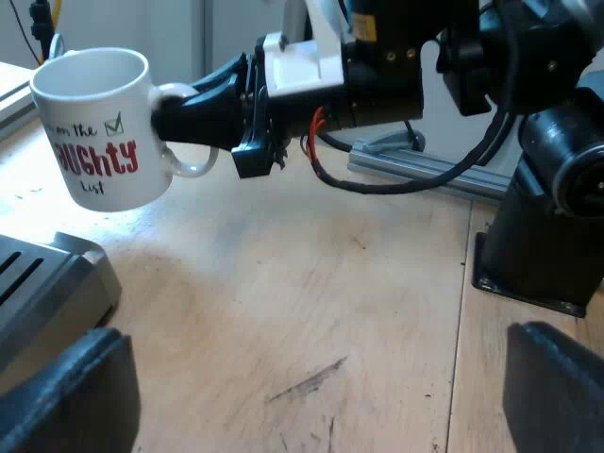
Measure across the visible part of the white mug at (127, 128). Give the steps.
Actual size ≈ 11.6 cm
Endpoints: (96, 48), (155, 198)
Size in pixels = √((155 − 96)² + (198 − 48)²) = 161 px
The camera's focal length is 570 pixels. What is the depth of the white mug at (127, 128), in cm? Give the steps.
Distance from the camera = focal length × actual size ÷ size in pixels = 570 × 11.6 ÷ 161 = 41.1 cm
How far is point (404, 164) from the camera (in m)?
0.58
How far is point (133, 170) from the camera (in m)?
0.41
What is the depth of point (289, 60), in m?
0.38
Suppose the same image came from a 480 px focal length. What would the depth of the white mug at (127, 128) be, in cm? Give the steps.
Distance from the camera = focal length × actual size ÷ size in pixels = 480 × 11.6 ÷ 161 = 34.6 cm
